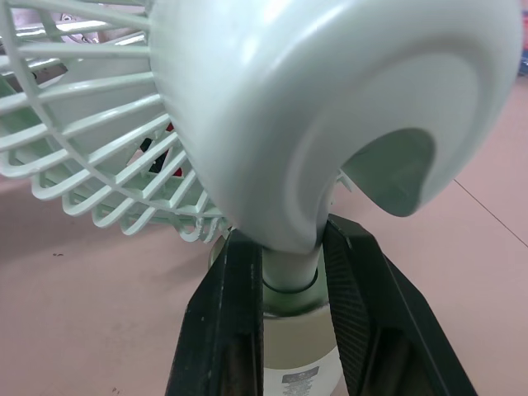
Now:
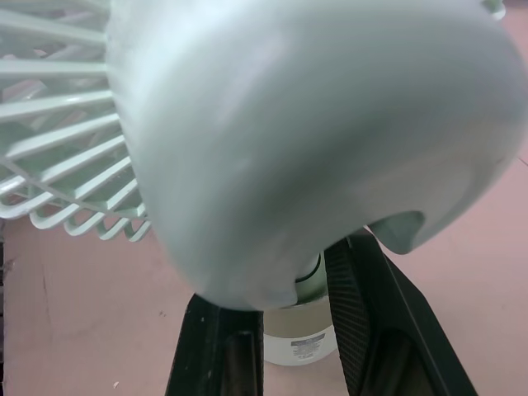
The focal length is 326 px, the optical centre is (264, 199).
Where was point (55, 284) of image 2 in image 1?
out of view
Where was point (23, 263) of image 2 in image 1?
out of view
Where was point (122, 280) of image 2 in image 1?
[78, 339]
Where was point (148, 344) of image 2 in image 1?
out of view
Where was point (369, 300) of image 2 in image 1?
on the gripper
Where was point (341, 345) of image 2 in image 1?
on the gripper
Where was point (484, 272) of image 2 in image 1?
[480, 345]
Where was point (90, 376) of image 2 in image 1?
out of view
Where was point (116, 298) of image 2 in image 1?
[68, 361]
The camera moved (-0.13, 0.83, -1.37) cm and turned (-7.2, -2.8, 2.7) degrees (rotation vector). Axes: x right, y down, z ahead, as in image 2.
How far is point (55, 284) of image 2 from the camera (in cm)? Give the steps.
In image 1: out of view, so can't triangulate
Estimated depth ≈ 22.6 cm
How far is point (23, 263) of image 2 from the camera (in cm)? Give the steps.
In image 1: out of view, so can't triangulate
Estimated depth ≈ 23.8 cm
